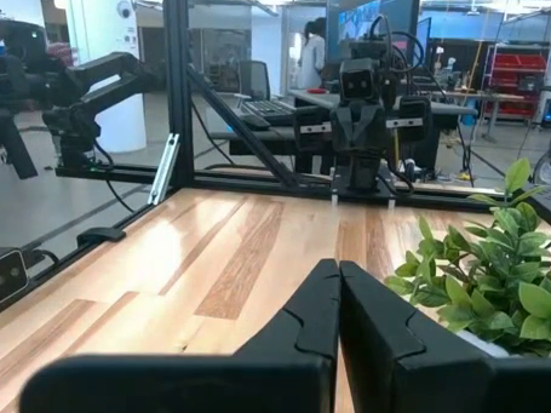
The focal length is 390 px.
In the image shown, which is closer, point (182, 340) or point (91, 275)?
point (182, 340)

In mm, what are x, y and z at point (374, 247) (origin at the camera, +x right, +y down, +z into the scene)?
(140, 58, 547)

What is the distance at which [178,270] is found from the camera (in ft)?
1.565

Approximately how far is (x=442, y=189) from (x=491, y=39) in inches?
168.43

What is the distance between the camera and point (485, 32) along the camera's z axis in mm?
4088

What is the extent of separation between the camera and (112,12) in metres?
3.616

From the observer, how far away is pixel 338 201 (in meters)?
0.724

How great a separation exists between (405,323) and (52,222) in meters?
2.819

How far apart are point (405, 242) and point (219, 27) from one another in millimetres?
4372

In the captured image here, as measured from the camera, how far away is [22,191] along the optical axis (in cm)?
304.5

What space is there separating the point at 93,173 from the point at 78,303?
474mm

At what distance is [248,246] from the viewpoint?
542 millimetres

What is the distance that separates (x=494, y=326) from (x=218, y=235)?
1.355 ft

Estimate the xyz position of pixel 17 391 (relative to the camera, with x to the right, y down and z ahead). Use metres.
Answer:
(-0.191, 0.138, 0.302)

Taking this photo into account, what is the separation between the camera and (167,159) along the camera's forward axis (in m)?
0.729

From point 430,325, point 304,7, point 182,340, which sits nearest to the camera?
point 430,325

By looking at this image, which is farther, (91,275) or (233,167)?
(233,167)

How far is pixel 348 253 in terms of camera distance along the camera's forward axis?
0.529m

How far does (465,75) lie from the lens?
4.216 m

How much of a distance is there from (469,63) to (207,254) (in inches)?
181.07

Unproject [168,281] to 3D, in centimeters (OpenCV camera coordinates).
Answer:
(-11.9, 8.5, 45.3)

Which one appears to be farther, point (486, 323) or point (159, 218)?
point (159, 218)

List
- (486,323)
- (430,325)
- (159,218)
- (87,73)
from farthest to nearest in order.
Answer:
1. (87,73)
2. (159,218)
3. (486,323)
4. (430,325)
